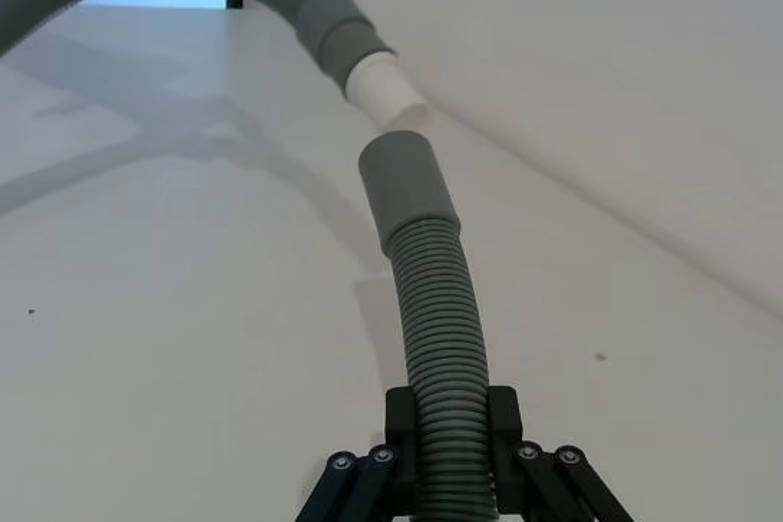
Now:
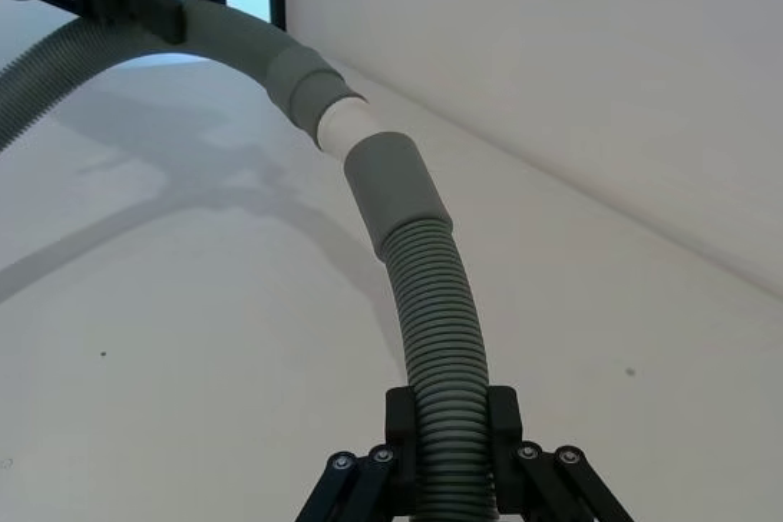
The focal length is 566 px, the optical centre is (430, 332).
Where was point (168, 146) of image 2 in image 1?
[132, 95]
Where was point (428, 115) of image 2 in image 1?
hidden
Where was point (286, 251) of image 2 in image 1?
[260, 214]
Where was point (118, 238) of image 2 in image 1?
[73, 187]
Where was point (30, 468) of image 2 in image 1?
out of view
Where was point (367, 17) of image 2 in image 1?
out of view
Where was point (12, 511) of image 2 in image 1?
out of view
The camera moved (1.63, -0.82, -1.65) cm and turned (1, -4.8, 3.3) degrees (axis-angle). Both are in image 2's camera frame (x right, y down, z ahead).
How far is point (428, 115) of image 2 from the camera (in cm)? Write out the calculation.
Same point in image 1: hidden, so can't triangulate
Depth by eye: about 56.7 cm
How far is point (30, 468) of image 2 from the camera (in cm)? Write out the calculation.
Same point in image 1: out of view, so can't triangulate
Depth by eye: about 25.6 cm
